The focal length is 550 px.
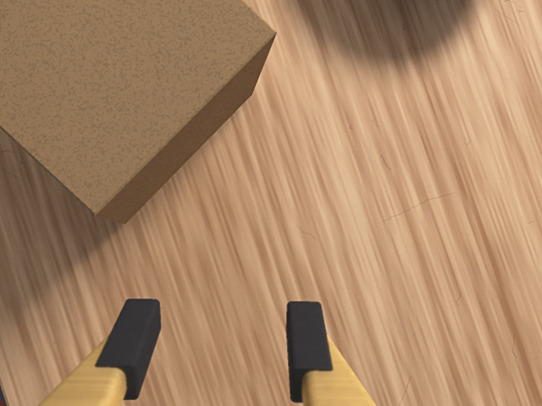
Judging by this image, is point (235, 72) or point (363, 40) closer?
point (235, 72)

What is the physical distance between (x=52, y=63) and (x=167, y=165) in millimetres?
65

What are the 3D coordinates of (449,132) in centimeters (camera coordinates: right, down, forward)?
(9.9, -3.9, 30.5)

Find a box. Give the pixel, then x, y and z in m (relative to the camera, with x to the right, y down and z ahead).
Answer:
[98, 81], at (-0.061, -0.043, 0.193)

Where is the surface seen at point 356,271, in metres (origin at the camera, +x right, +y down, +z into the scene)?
(0.045, 0.036, 0.292)

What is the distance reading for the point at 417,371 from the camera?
0.292 m

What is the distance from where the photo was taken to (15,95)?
188 millimetres

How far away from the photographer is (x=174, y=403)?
0.897 feet

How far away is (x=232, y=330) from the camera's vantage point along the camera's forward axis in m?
0.280

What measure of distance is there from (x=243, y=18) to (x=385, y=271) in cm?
15.7

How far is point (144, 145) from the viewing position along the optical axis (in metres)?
0.193

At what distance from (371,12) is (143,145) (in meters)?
0.172

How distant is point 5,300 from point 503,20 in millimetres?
307

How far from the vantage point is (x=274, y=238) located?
0.287m

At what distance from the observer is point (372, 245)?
0.294 m

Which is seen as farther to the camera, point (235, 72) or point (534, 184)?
point (534, 184)

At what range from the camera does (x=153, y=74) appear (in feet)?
0.642
